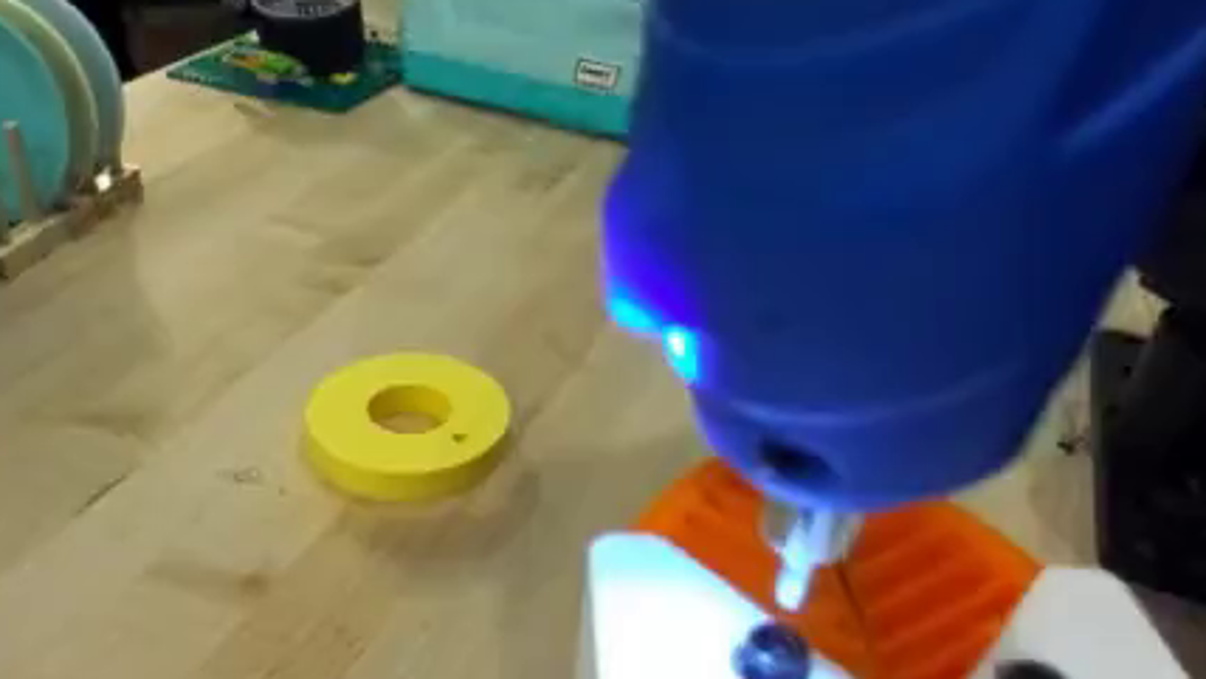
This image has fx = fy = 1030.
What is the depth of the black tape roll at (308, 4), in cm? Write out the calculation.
Actual span ≈ 8.0 cm
Opposite edges: (257, 30), (360, 18)
Apparent span = sqrt((360 - 257)^2 + (30 - 18)^2) = 104 px
Distance from the camera = focal length * actual span / apparent span = 1030 * 8.0 / 104 = 79.2 cm
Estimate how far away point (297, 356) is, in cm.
50.8
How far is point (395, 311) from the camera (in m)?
0.549
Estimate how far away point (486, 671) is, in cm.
35.7
